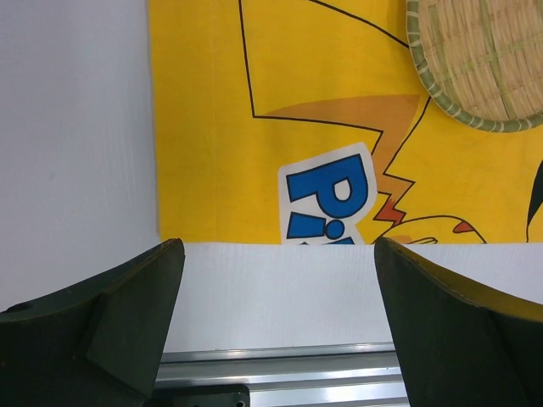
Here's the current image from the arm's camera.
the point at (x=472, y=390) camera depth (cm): 7.5
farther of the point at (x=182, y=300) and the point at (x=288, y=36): point at (x=182, y=300)
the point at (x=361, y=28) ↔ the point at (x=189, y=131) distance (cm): 14.8
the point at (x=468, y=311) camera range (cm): 7.5
